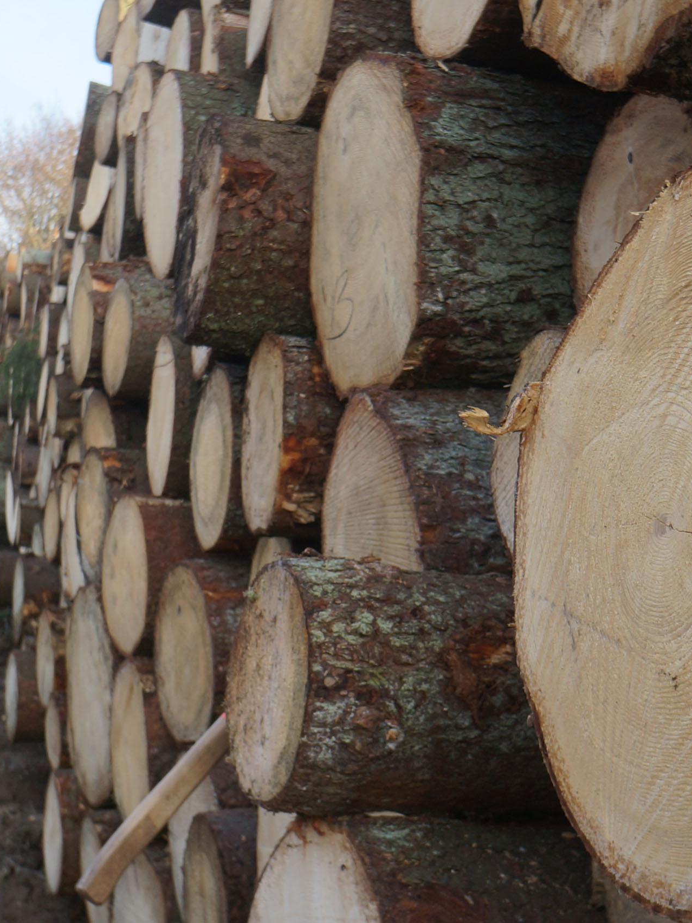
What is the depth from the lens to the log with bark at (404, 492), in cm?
185.4
